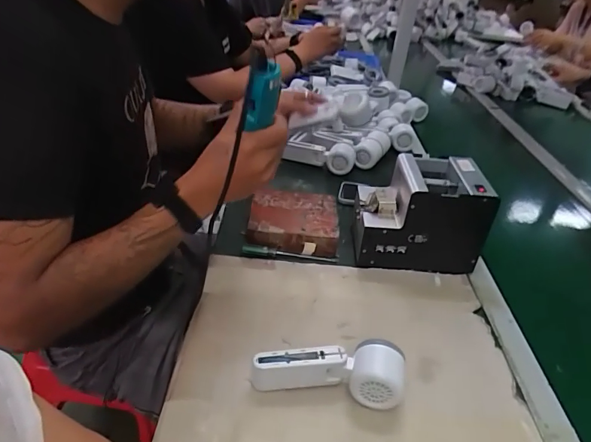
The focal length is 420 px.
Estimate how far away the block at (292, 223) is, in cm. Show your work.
Edges: (247, 224), (338, 224)
True size ≈ 15.6 cm
Size in pixels = 338 - 247 = 91 px
Distance from the camera = focal length * true size / size in pixels = 420 * 15.6 / 91 = 72.0 cm
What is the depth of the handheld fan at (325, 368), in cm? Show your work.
Edges: (254, 356), (404, 380)
True size ≈ 17.3 cm
Size in pixels = sqrt((404 - 254)^2 + (380 - 356)^2) = 152 px
Distance from the camera = focal length * true size / size in pixels = 420 * 17.3 / 152 = 47.8 cm
